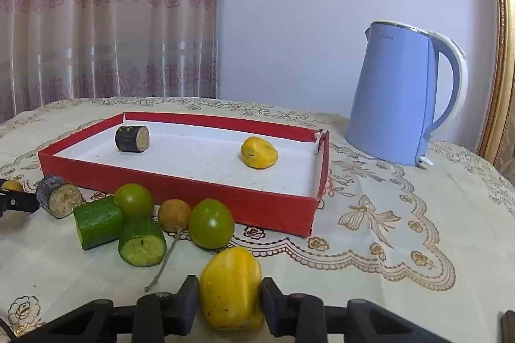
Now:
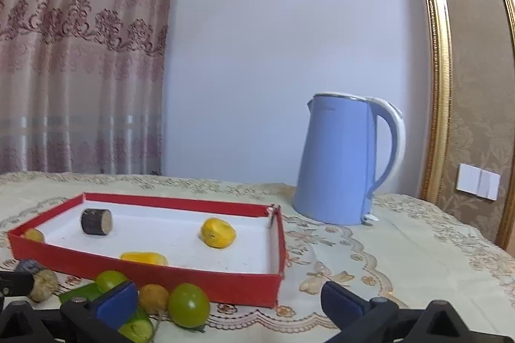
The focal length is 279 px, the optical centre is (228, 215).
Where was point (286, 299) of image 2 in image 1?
[321, 230]
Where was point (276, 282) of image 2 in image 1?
[311, 208]
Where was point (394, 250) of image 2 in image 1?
[447, 199]
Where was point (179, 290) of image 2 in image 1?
[201, 205]
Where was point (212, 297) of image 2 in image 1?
[238, 217]
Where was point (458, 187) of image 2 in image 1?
out of view
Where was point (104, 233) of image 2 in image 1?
[139, 150]
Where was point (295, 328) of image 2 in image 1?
[325, 264]
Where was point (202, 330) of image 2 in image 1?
[222, 253]
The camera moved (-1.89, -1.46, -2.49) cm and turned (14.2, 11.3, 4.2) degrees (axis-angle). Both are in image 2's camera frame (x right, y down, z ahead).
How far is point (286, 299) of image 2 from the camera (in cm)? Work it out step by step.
In image 1: (321, 230)
Lens distortion: small
Corrected for the turn = (321, 230) rotated by (-14.2, -11.3, -4.2) degrees = (269, 295)
Shift in x = 269 - 286 = -17 px
Pixels from centre = 269 - 228 = 41 px
Depth = (focal length * move right - pixels from centre * move ahead) / shift = (279 * (-1.89) - 41 * (-2.49)) / (-17) = (-527.31 - (-102.09)) / (-17) = -425.22 / (-17) = 25.0 cm
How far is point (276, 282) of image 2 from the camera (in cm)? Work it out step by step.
In image 1: (311, 208)
Lens distortion: small
Corrected for the turn = (311, 208) rotated by (-14.2, -11.3, -4.2) degrees = (256, 273)
Shift in x = 256 - 276 = -20 px
Pixels from centre = 256 - 228 = 28 px
Depth = (focal length * move right - pixels from centre * move ahead) / shift = (279 * (-1.89) - 28 * (-2.49)) / (-20) = (-527.31 - (-69.72)) / (-20) = -457.59 / (-20) = 22.9 cm
